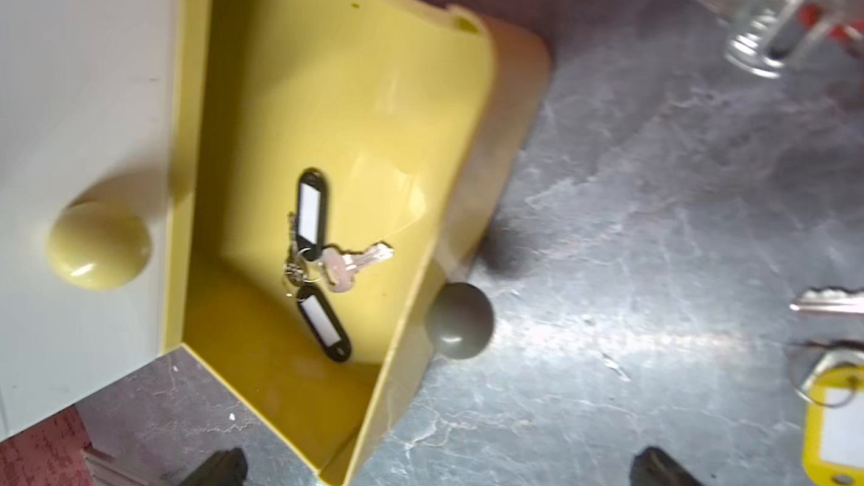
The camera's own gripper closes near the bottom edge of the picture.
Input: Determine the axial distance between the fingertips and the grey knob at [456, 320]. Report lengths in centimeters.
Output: around 6.3 centimeters
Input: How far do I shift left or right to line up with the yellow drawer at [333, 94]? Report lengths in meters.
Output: left: 0.049 meters
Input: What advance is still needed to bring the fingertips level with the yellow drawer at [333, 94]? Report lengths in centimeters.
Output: around 14.6 centimeters
